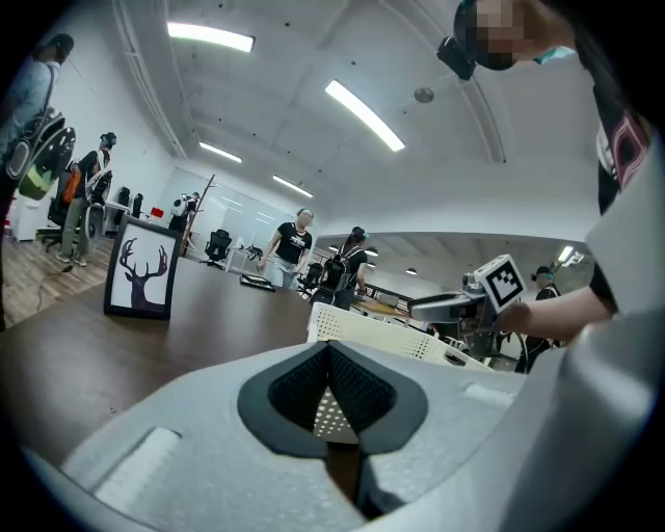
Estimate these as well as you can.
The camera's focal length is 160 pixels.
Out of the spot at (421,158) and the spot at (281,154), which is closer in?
the spot at (421,158)
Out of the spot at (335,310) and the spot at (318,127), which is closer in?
the spot at (335,310)
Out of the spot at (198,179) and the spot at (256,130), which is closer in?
the spot at (256,130)
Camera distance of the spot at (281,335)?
roughly 0.44 m
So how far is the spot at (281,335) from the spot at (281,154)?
roughly 4.94 m
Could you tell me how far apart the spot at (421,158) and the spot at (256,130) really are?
roughly 3.96 m
